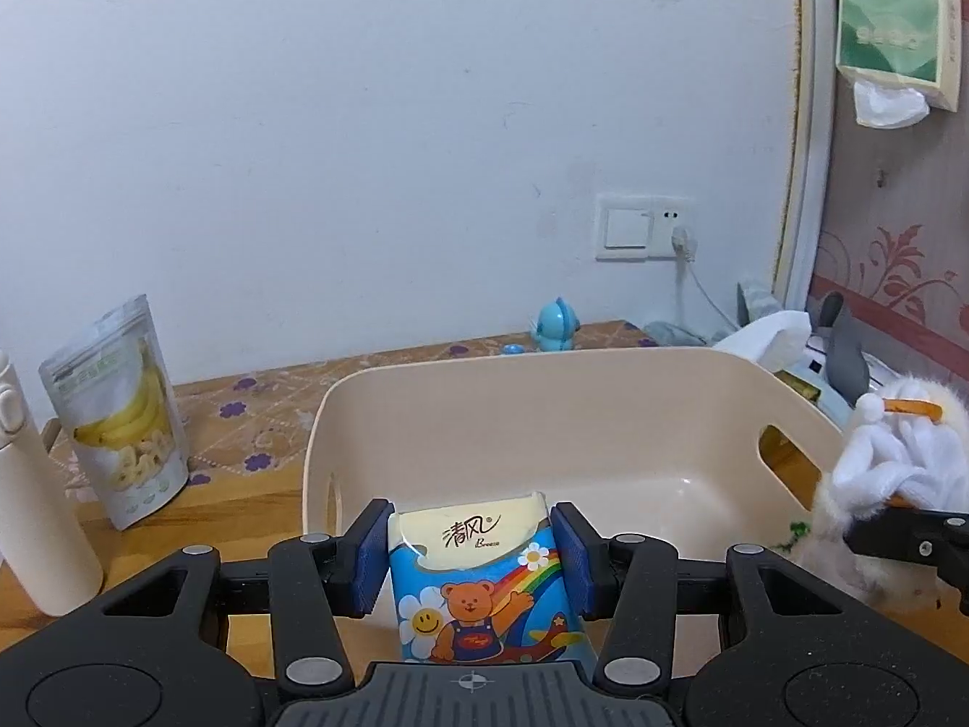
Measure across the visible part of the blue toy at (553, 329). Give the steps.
Actual span ≈ 5.5 cm
Edge pixels: (535, 341), (576, 316)
Span in pixels = sqrt((576 - 535)^2 + (341 - 316)^2) = 48 px
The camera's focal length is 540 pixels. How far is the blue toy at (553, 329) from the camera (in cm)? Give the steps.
Distance from the camera = focal length * actual span / span in pixels = 540 * 5.5 / 48 = 61.9 cm
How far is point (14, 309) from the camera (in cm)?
44.3
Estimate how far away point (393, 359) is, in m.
0.63
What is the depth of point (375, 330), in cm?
63.0
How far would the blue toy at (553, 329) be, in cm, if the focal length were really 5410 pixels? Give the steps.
Distance from the camera = focal length * actual span / span in pixels = 5410 * 5.5 / 48 = 619.9 cm
